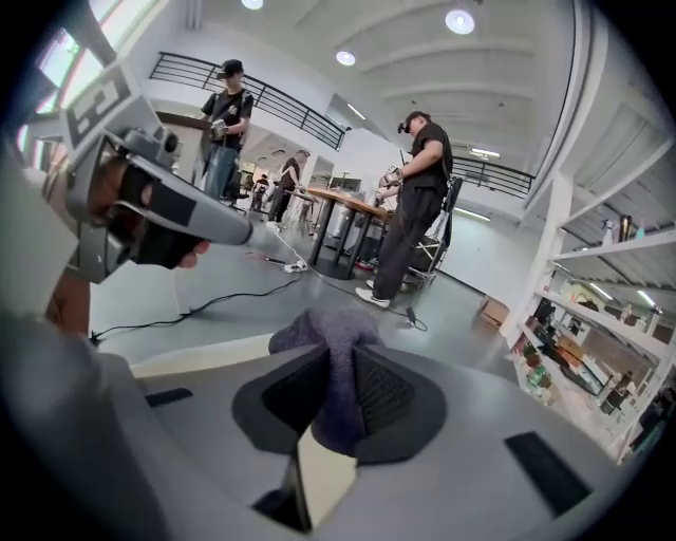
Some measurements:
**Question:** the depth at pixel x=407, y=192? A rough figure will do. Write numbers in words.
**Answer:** one hundred three centimetres

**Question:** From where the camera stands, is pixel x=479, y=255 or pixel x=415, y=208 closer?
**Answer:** pixel x=415, y=208

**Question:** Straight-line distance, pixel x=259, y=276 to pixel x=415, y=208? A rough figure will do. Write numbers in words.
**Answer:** one hundred twenty-two centimetres

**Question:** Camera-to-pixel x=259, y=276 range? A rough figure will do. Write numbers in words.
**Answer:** one hundred ten centimetres

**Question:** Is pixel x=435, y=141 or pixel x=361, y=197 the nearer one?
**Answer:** pixel x=435, y=141

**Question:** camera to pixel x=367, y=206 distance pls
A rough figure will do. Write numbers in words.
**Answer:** one hundred eighteen centimetres

